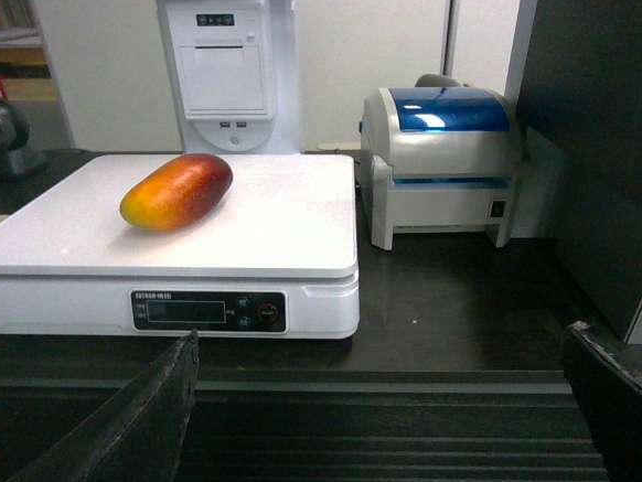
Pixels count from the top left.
Question: Pixel (580, 263) vs pixel (517, 408): how much deeper into the scene is the first?
Answer: About 8.3 centimetres.

Question: What's the depth to the blue translucent lid located at (449, 116)?
Answer: About 49.7 centimetres.

Question: What is the distance between the camera and pixel (483, 276)?
Answer: About 50.6 centimetres.

Question: How far is pixel (373, 94) from me, looking through this camera?
Answer: About 58.0 centimetres.

Question: What distance is there between the blue translucent lid located at (449, 116) and pixel (161, 170)?
Answer: About 31.0 centimetres.

